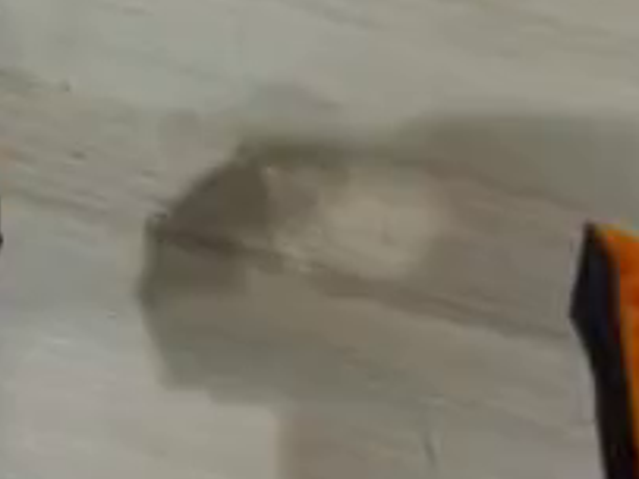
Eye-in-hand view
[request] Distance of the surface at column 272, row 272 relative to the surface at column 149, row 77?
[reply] Around 3.2 inches, point to point.
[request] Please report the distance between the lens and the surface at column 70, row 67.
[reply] Looks like 15.8 inches.
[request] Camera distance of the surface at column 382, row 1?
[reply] Looks like 15.7 inches.
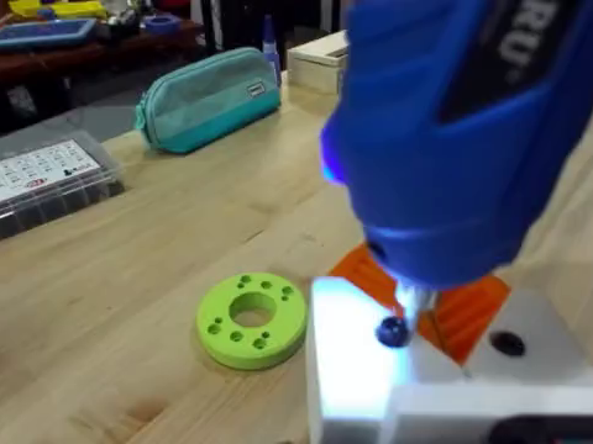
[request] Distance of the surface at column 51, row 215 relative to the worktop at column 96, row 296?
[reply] Around 5.8 inches, point to point.
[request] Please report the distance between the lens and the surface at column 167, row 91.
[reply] Looks like 22.7 inches.
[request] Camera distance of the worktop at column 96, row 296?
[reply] Looks like 15.8 inches.
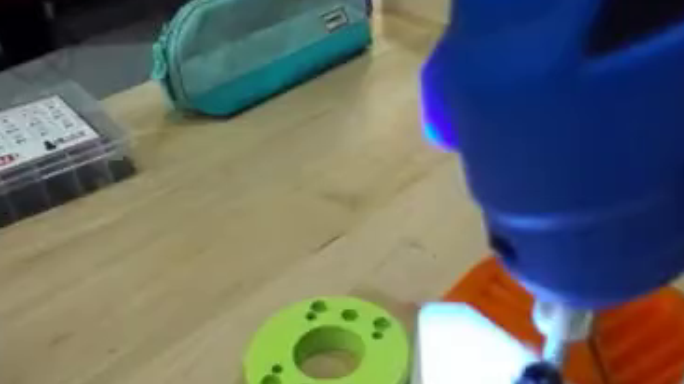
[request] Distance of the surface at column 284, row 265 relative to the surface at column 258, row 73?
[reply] Around 9.7 inches, point to point.
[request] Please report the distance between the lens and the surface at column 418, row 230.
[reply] Looks like 18.6 inches.
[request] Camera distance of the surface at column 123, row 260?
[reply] Looks like 18.3 inches.
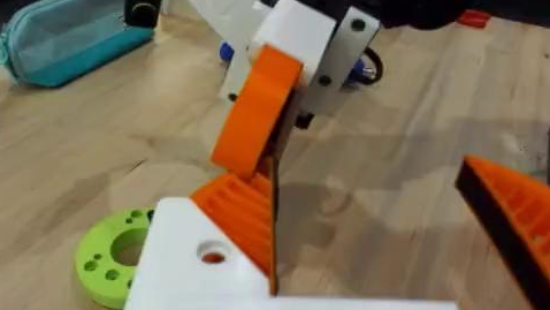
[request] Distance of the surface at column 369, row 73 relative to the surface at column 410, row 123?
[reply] Around 5.2 inches, point to point.
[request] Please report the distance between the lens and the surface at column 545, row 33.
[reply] Looks like 31.6 inches.
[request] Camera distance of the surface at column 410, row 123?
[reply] Looks like 20.9 inches.
